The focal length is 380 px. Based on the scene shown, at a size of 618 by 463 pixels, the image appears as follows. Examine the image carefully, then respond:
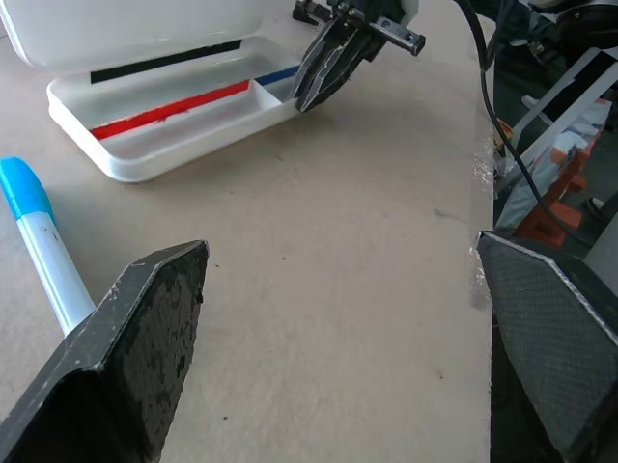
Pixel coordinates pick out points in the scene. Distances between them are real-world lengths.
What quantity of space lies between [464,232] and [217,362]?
0.657 feet

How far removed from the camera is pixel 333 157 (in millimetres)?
283

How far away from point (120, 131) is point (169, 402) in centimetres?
20.3

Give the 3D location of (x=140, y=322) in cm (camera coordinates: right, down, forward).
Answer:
(-2.8, 1.5, 6.3)

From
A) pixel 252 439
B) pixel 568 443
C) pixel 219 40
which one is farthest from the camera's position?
pixel 219 40

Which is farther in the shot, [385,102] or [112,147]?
[385,102]

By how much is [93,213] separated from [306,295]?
0.119 metres

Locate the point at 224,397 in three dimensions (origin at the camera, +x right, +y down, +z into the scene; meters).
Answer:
(-0.036, 0.070, 0.161)

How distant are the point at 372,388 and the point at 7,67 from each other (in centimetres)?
29.8

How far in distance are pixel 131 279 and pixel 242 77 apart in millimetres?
275

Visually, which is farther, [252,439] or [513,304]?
[252,439]

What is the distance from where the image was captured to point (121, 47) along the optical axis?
217mm

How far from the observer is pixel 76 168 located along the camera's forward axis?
210 mm

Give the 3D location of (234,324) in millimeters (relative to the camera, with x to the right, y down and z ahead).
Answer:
(-36, 43, 181)

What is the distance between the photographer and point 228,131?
24.9cm

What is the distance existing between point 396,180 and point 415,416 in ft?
0.556

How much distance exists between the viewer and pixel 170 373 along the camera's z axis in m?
0.075

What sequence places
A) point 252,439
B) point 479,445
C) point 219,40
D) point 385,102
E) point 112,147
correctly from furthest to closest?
point 385,102
point 219,40
point 112,147
point 479,445
point 252,439

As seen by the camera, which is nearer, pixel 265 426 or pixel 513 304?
pixel 513 304

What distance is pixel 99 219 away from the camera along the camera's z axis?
0.193 metres

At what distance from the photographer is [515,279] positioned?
7.8cm

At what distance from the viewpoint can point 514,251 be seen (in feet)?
0.257

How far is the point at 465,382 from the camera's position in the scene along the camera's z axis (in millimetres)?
203
